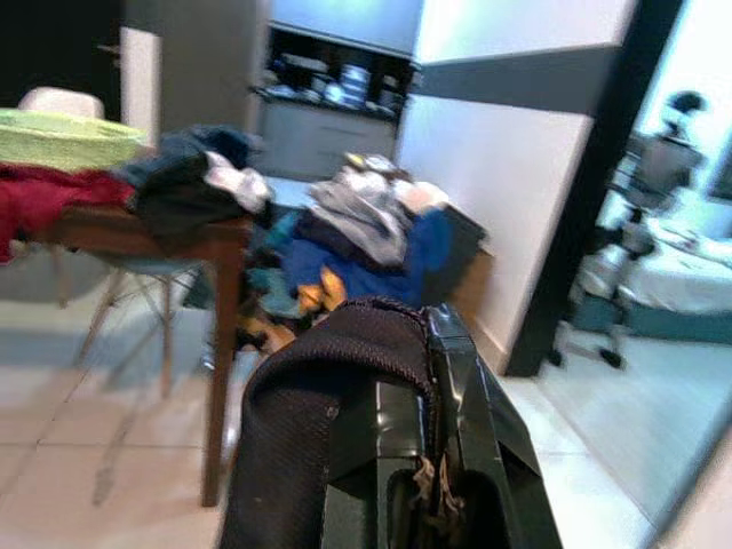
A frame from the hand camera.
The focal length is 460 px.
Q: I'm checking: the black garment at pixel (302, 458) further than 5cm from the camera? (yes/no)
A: Yes.
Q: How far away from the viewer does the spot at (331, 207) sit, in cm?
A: That's 86.5cm.
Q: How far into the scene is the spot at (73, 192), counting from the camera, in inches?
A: Close to 28.8in.
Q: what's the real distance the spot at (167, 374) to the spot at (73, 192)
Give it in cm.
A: I get 70.1cm.
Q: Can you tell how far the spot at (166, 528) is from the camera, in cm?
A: The camera is 89.4cm from the spot at (166, 528).
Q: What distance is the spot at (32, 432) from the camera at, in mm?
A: Roughly 1050mm from the viewpoint.
